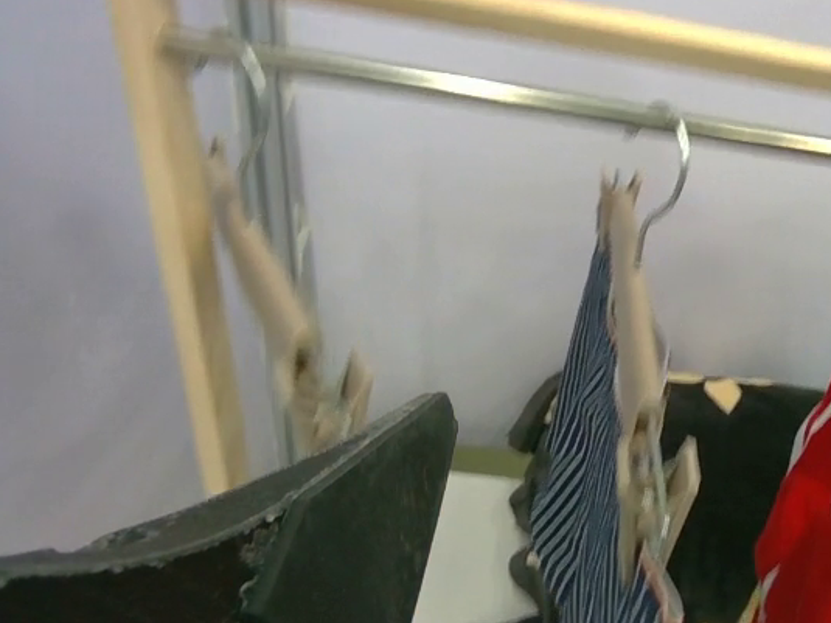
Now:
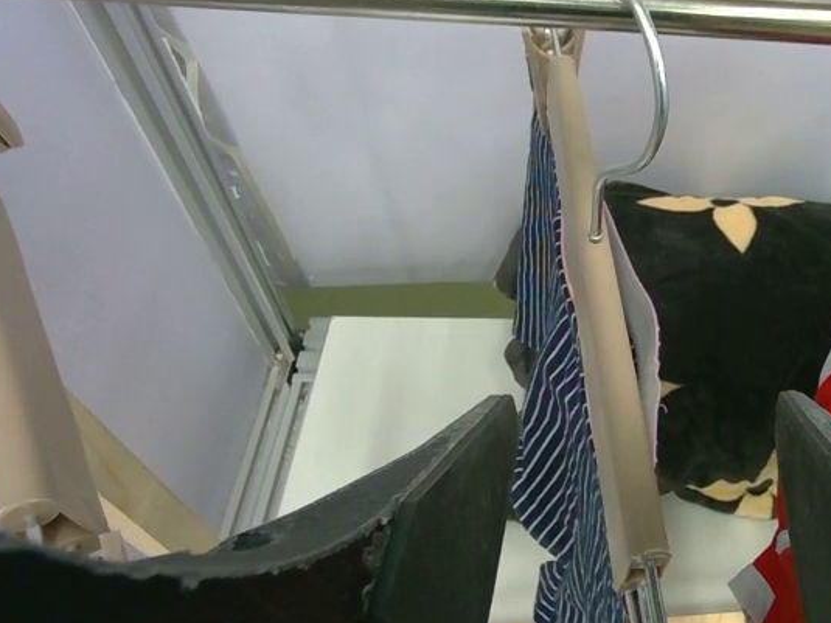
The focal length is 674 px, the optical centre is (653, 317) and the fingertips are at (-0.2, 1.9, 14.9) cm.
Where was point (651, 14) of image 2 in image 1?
[689, 125]
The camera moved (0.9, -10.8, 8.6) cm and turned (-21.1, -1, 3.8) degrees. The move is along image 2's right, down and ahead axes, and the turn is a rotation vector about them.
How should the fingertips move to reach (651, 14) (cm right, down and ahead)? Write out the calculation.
In image 1: (689, 125)
Lens distortion: small
Corrected for the turn = (689, 125) rotated by (21.1, 1, -3.8) degrees = (685, -194)
Parallax in y = -194 - 14 = -208 px
Pixels from centre = -194 - 317 = -511 px
Depth = (focal length · move down - pixels from centre · move ahead) / parallax = (674 · (-10.8) - (-511) · 8.6) / (-208) = (-7279.2 - (-4394.6)) / (-208) = -2884.6 / (-208) = 13.9 cm
Right of the camera = (x - centre x) · depth / focal length = (651 - 653) · 13.9 / 674 = 0.0 cm
Down from the camera = (y - centre y) · depth / focal length = (14 - 317) · 13.9 / 674 = -6.2 cm
Offset = (right, down, depth) - fingertips = (0.0, -6.2, 13.9) - (-0.2, 1.9, 14.9) = (0.2, -8.1, -1.0) cm
Is that point where the fingertips would close? no
